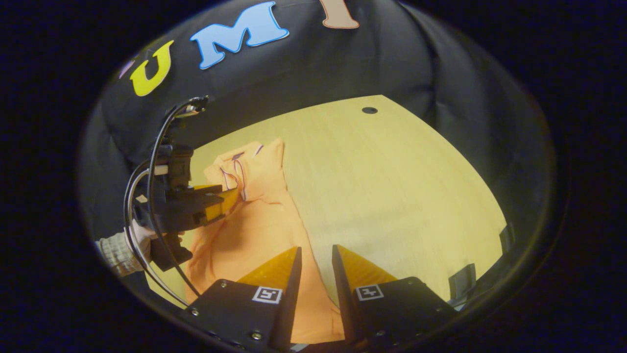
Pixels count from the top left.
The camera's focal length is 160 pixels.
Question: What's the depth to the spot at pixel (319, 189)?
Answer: 28.1 centimeters

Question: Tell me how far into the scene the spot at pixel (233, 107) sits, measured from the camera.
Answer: 49.5 centimeters

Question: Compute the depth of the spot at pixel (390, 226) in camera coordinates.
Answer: 20.2 centimeters

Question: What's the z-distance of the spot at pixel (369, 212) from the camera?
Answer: 22.7 centimeters

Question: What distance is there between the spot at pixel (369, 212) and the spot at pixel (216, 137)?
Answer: 69.5 centimeters

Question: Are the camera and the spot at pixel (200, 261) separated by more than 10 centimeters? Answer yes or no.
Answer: Yes

